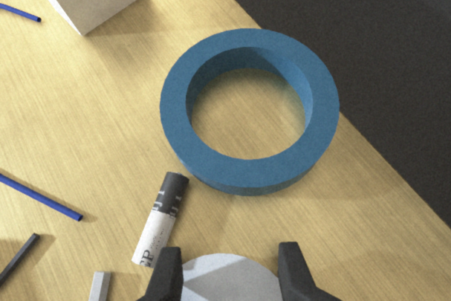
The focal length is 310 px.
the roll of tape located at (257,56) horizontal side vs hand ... Right.
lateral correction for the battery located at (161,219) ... 3.7 cm left.
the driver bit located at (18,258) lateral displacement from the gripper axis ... 11.5 cm left.
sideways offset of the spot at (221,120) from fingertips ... 0.4 cm left.
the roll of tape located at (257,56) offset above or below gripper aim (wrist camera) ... 9.2 cm up.
